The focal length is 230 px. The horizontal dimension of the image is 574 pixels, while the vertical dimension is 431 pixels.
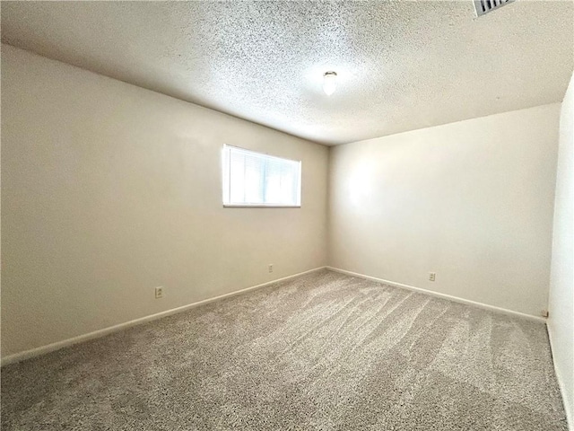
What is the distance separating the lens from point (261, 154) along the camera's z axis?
334 centimetres

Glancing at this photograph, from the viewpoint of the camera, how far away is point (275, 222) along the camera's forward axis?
3541 millimetres

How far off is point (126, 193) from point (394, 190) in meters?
3.49

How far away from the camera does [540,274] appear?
97.0 inches

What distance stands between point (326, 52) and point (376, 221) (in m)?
2.72

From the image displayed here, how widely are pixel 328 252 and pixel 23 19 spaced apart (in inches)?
171

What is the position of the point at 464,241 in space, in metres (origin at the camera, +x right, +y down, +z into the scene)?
(2.28, 0.33, 2.93)

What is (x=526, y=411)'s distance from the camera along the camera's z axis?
1362 mm

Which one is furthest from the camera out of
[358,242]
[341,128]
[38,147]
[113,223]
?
[358,242]

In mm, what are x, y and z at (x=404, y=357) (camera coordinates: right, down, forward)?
(955, 1151, 1845)

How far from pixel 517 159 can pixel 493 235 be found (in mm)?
895

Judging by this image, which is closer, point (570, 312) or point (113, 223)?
point (570, 312)

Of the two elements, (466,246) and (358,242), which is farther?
(358,242)

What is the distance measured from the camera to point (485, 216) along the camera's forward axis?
109 inches

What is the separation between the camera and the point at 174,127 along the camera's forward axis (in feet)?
8.09

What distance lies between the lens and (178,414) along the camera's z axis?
1306 mm

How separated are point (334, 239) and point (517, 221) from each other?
8.13ft

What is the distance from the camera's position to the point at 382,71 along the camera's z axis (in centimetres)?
188

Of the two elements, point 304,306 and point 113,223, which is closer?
point 113,223

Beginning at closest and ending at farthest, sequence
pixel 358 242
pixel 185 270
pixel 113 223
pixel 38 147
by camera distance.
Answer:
1. pixel 38 147
2. pixel 113 223
3. pixel 185 270
4. pixel 358 242

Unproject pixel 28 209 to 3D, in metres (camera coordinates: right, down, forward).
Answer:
(-1.97, -0.04, 1.73)

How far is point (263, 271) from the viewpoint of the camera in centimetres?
340

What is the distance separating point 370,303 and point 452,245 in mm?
1355
